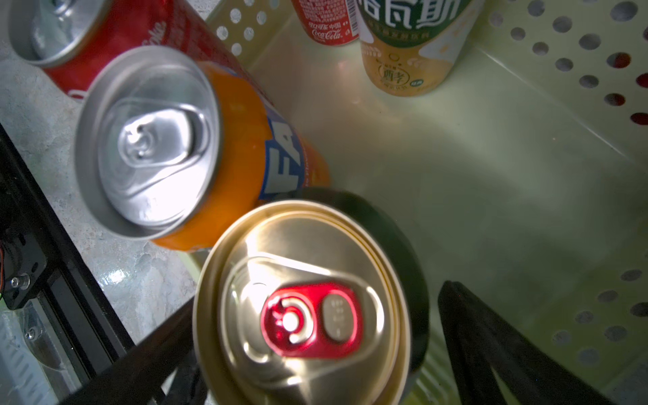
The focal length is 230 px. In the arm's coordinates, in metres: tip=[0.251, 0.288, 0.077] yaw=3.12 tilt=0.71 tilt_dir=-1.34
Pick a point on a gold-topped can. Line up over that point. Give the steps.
Gold-topped can: at (301, 308)
Going straight down, the gripper lands at: (356, 301)
Error right in the picture ≈ -0.003 m
Error up in the picture ≈ 0.016 m (measured in the arm's xy plane; from this camera angle, the point appears below the landing spot)
Picture right, in the arm's axes = (cos(yaw), sin(yaw)) = (cos(3.12), sin(3.12)) = (-1.000, 0.022)
Picture up, in the arm's axes = (-sin(yaw), cos(yaw)) = (-0.022, -1.000)
Move = error right * picture right + error up * picture up = -0.003 * (-1.000, 0.022) + 0.016 * (-0.022, -1.000) = (0.003, -0.016) m
Goal = tip + move = (0.251, 0.288) + (0.003, -0.016) = (0.254, 0.272) m
Distance to move = sqrt(0.003^2 + (-0.016)^2) = 0.016 m
Lined up before the move (within 0.02 m)? 0.016 < 0.02, so yes
